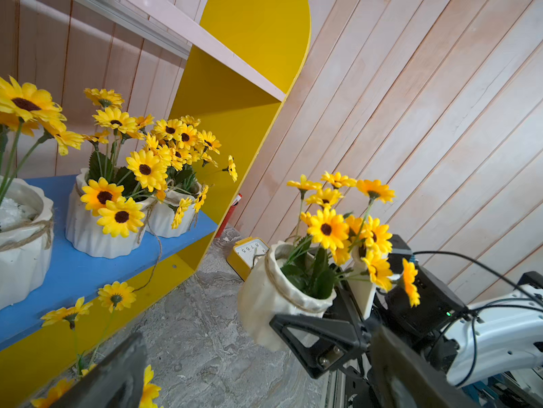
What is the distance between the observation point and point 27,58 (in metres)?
0.348

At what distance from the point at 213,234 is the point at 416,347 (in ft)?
1.198

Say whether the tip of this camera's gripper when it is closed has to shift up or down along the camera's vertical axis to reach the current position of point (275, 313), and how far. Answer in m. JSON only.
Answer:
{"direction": "down", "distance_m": 0.051}

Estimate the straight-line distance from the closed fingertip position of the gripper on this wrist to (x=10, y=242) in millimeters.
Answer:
207

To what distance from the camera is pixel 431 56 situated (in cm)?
58.0

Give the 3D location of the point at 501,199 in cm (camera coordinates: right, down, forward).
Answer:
(55.3, -1.0, 58.5)

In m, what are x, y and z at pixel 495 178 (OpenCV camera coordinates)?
(0.536, -0.057, 0.581)

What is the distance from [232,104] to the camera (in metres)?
0.397

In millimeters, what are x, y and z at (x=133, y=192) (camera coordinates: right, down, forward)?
(-159, -12, 253)

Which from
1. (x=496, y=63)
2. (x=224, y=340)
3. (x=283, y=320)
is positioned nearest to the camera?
(x=283, y=320)

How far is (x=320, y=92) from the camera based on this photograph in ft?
2.234

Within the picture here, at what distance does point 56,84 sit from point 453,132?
2.823 feet

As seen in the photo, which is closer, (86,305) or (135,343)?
(135,343)

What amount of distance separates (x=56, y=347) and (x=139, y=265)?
14.9cm

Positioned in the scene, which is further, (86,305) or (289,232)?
(289,232)

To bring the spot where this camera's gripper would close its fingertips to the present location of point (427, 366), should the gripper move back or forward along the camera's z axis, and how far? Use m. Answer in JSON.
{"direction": "back", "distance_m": 0.018}

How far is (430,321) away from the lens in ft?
0.899

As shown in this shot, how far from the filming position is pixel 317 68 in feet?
2.205

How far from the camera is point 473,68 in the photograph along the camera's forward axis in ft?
1.830

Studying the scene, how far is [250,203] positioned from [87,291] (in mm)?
603

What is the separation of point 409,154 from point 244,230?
55.9cm

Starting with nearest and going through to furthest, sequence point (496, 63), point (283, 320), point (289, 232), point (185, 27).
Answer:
point (185, 27), point (283, 320), point (496, 63), point (289, 232)

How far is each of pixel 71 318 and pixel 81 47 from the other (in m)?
0.445

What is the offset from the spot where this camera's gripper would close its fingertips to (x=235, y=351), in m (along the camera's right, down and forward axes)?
(-0.066, 0.213, 0.336)

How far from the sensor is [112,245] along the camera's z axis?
0.878ft

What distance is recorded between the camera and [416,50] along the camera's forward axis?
0.588 meters

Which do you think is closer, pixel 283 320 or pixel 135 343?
pixel 135 343
